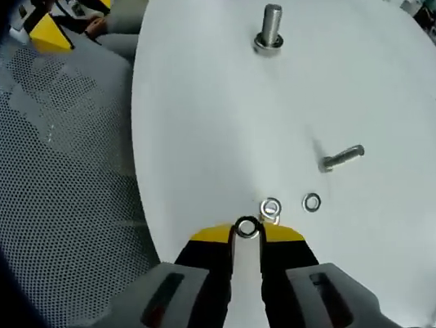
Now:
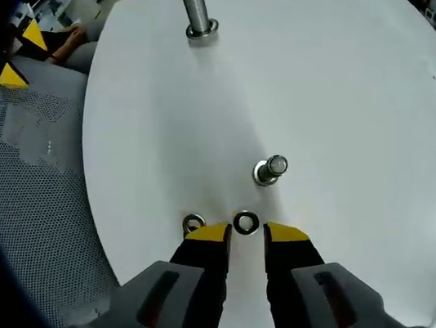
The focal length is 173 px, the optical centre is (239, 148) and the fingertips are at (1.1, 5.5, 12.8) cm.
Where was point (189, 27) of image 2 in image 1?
[257, 37]
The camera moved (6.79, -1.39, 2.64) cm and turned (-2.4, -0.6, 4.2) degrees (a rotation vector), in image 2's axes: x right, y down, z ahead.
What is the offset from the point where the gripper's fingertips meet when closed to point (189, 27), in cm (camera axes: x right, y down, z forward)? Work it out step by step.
In image 1: (257, 37)
Lens distortion: too large to triangulate
Estimated depth ≈ 15.1 cm
Right of the camera ≈ -5.6 cm
Down from the camera ≈ -13.3 cm
From the fingertips = (right, down, depth) - fingertips = (-5.6, -13.3, 15.1) - (1.1, 5.5, 12.8) = (-6.7, -18.8, 2.3) cm
Between the fingers? no
